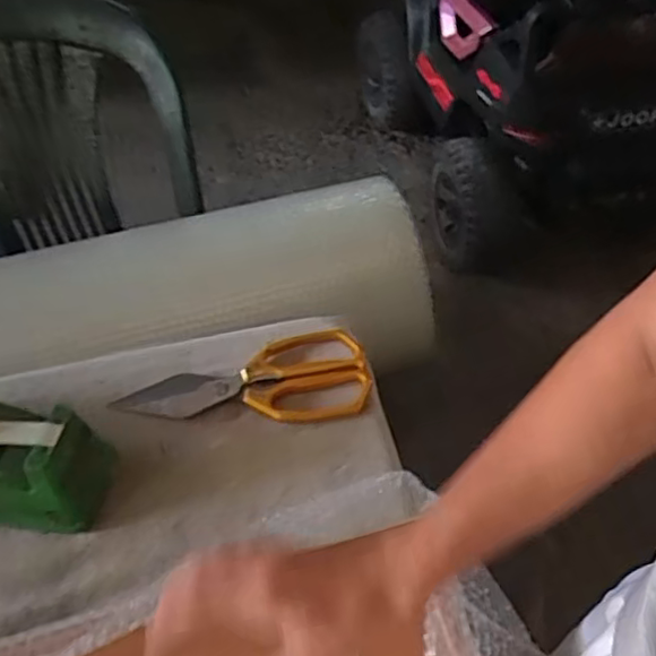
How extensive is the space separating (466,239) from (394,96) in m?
0.759

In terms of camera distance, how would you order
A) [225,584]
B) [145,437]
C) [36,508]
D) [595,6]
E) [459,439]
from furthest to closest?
[459,439] → [595,6] → [145,437] → [36,508] → [225,584]

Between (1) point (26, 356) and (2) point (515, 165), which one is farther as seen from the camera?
(2) point (515, 165)

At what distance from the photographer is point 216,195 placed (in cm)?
220.0

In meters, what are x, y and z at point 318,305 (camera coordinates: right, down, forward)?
(-0.007, -0.027, 0.980)

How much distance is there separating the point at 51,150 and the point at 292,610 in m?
0.911

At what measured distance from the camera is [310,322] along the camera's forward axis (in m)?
0.734

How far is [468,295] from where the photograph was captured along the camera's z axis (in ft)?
5.824

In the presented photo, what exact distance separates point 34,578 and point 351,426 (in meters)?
0.275

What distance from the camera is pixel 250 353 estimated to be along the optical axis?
709 mm

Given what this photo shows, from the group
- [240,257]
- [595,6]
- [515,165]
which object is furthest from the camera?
[515,165]

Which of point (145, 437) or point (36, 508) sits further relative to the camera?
point (145, 437)

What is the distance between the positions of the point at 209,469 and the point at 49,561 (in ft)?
0.453

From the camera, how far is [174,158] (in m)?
1.090

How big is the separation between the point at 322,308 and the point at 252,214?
174mm

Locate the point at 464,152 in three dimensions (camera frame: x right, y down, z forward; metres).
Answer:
(0.335, -0.418, 1.710)

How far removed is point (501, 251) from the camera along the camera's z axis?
170.0cm

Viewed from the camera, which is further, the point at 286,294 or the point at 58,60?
the point at 58,60

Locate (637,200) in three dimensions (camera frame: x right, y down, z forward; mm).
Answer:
(737, -301, 1626)

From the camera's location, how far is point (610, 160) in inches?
61.01

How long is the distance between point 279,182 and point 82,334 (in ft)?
4.355

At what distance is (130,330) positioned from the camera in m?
0.936

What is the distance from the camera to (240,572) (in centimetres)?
41.0
